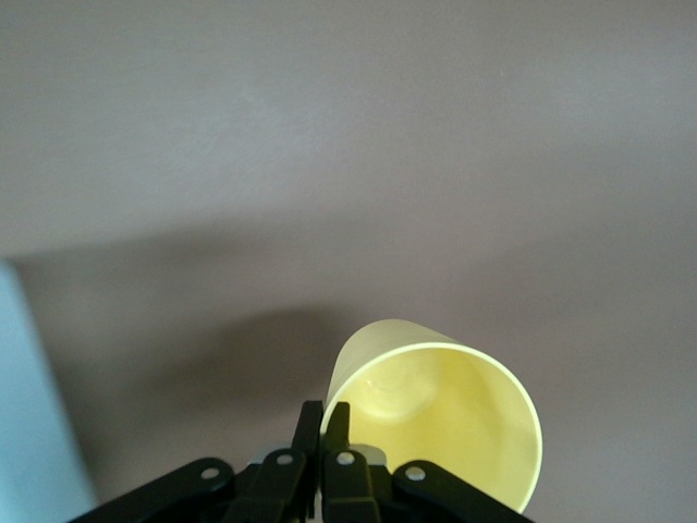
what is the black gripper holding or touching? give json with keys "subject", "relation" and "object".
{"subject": "yellow cup", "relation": "next to", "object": "black gripper fingers"}

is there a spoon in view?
no, there's no spoon in view.

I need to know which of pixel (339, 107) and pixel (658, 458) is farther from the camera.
pixel (658, 458)

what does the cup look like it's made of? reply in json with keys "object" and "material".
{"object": "cup", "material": "plastic"}

